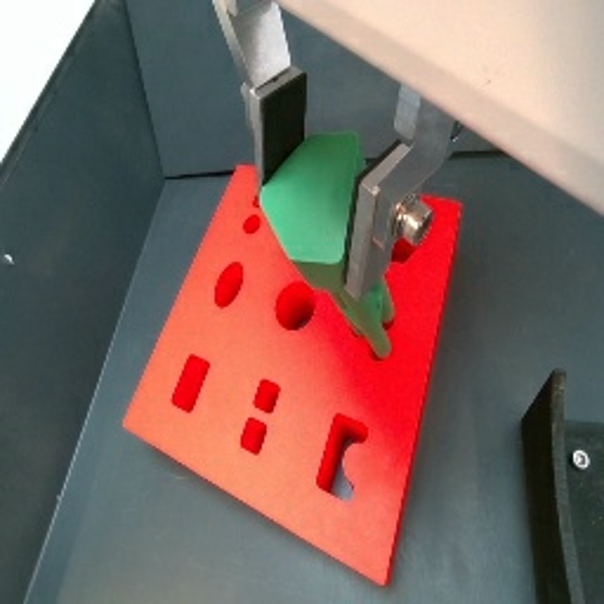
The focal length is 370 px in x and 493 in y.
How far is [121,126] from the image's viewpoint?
0.449 meters

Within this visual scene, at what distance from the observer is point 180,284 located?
42.6 centimetres

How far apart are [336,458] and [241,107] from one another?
32.4 cm

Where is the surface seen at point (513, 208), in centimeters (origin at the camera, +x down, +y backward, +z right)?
(-6.9, -35.1, 20.9)

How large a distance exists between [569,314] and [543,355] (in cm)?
3.6

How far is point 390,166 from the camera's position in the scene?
10.5 cm

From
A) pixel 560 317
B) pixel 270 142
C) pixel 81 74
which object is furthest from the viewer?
pixel 81 74

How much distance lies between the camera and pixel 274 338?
1.009 feet

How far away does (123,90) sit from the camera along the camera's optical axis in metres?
0.454

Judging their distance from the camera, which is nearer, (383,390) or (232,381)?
(383,390)

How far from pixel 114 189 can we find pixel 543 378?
1.511 feet

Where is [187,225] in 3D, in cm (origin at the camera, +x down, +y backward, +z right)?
(-7.4, -46.0, -13.4)

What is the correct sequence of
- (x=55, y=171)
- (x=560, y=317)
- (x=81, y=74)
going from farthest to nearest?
(x=81, y=74) > (x=55, y=171) > (x=560, y=317)

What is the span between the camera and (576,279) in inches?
12.22

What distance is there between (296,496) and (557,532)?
15.5 centimetres

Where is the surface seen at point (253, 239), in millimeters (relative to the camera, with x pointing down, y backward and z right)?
(-47, -355, -40)

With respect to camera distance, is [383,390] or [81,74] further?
[81,74]

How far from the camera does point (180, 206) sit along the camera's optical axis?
47.7 cm

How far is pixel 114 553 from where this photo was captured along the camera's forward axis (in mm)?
326

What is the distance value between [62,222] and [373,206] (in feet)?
1.267

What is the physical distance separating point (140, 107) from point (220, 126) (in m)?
0.111

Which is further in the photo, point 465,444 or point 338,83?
point 338,83

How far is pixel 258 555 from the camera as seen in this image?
294 mm
